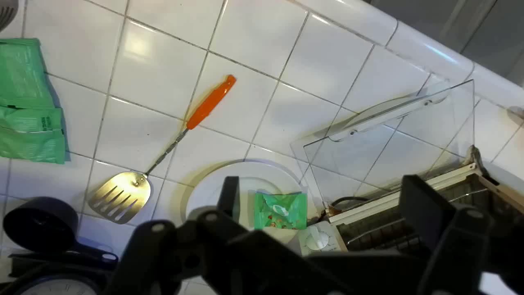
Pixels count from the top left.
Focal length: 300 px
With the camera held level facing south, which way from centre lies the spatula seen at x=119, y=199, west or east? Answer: east
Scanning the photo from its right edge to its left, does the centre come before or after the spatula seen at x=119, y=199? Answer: before
